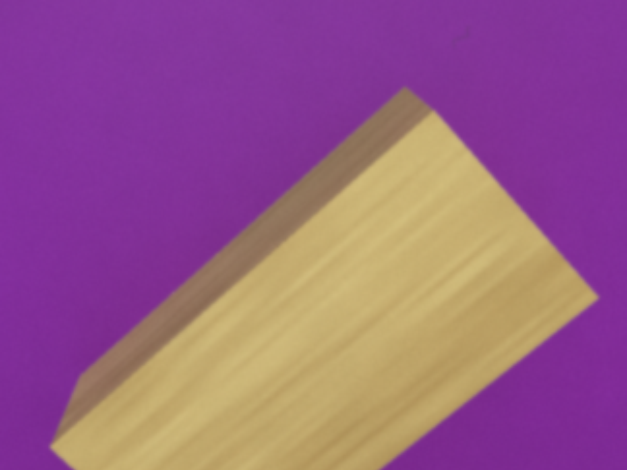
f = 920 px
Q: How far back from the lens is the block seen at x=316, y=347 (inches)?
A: Its depth is about 5.6 inches.
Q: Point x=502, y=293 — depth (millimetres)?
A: Around 140 millimetres.
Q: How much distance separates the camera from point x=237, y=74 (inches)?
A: 6.1 inches from the camera.
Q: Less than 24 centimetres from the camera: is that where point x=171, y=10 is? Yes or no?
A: yes
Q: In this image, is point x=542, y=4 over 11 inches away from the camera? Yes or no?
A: no
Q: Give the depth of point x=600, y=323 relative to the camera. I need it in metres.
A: 0.172 metres or so.
